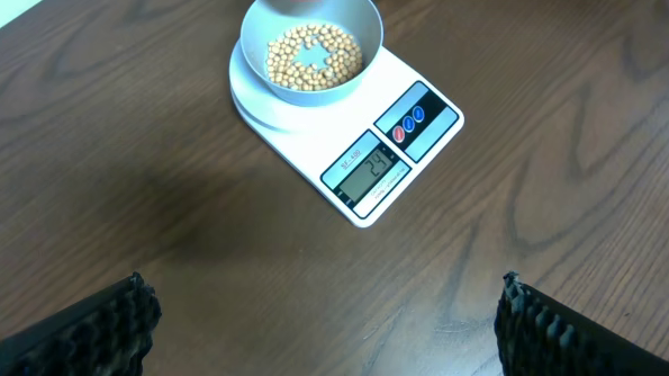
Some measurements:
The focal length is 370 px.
If the end effector should aim straight at the bowl at pixel <354, 17>, what in-plane move is needed? -> 2.4 cm right / 5.3 cm up
How far apart are the fingertips and the scale at pixel <394, 157>? -> 25.6 cm
How far must I push the gripper forward so the fingertips line up with the bowl at pixel <354, 17>? -> 30.0 cm
